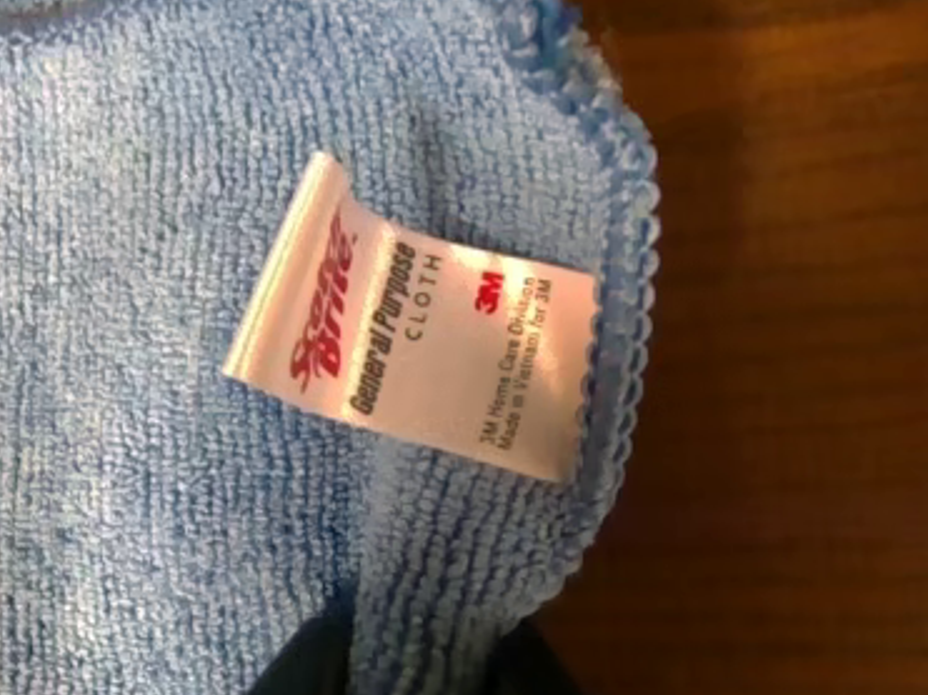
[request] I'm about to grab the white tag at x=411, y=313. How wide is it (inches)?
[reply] 0.9 inches
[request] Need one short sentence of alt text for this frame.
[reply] A blue ribbed cloth with a printed tag lies over a brown wood-grain surface.
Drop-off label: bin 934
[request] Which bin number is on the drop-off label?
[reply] The drop-off label says bin 934.
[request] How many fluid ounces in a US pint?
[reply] 16 US fluid ounces
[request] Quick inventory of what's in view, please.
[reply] Blue cloth, sewn-on label, brown wood-grain surface, dark gripper tips
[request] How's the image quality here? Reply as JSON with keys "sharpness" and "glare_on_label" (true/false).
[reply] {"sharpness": "slightly soft", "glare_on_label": true}
